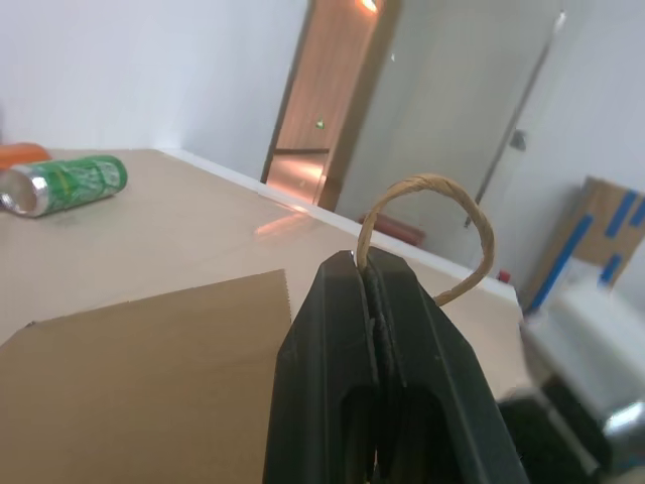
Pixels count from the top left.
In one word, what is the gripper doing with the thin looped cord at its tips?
Holding
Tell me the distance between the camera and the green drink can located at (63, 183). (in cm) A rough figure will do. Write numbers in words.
forty-four centimetres
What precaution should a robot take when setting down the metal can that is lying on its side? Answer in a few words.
Keep it from rolling away
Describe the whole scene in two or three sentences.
A dark gripper pinches a tan, twisted loop above a light-colored table. A flat piece of brown cardboard is in the foreground, and a green can lies on its side next to an orange object at the left. Behind the table are pale walls, a wooden door, and a cardboard box with blue strips on it.
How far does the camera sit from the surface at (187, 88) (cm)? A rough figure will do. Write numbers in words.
eighty-seven centimetres
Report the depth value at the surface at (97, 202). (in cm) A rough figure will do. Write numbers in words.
fifty-one centimetres
